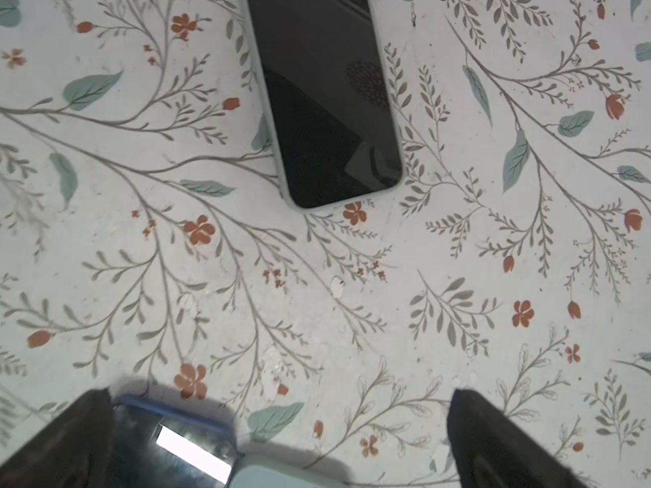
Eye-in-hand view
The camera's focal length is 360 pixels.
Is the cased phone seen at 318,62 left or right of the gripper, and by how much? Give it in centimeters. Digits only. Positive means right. 2.3
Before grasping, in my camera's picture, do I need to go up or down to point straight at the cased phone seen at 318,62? up
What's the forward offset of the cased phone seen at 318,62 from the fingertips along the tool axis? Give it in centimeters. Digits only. 15.4
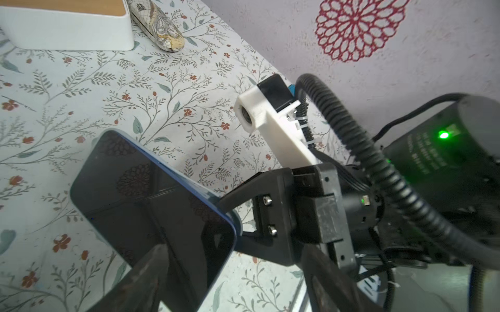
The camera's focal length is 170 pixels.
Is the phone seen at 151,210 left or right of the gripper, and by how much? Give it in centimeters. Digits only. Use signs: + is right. -6.3
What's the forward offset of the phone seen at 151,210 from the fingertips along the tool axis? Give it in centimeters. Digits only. 4.2
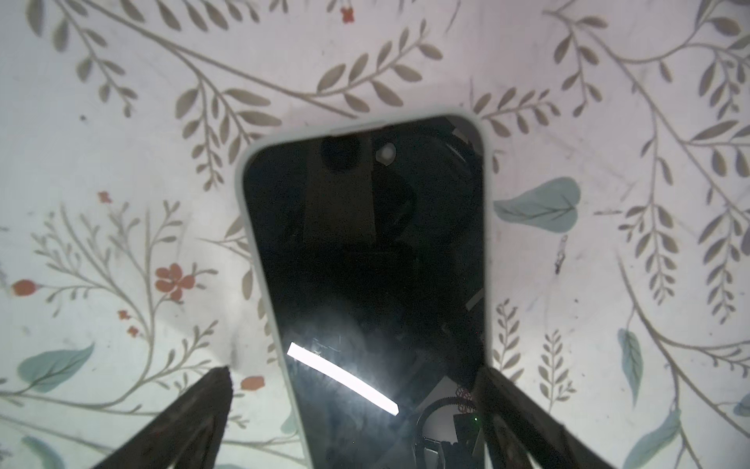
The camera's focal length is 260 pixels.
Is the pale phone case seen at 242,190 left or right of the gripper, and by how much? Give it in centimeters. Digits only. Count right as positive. -3.5
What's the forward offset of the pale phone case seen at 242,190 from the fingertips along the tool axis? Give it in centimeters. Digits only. 2.1
